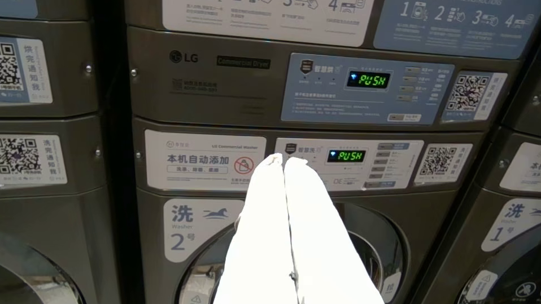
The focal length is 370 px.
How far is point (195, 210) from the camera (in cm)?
66.2
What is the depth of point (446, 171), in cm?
72.7
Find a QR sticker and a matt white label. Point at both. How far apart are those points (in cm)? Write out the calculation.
QR sticker: pixel (471, 84), depth ≈ 61.9 cm
Matt white label: pixel (300, 14), depth ≈ 50.0 cm
Offset in the image plane ≈ 31.3 cm
Depth offset = 61.9 - 50.0 = 11.9 cm
Distance = √(offset in the image plane² + depth offset²) = √(31.3² + 11.9²) = 33.5 cm
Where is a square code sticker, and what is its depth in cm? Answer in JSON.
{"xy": [26, 155], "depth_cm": 56.0}
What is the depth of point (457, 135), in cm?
67.8
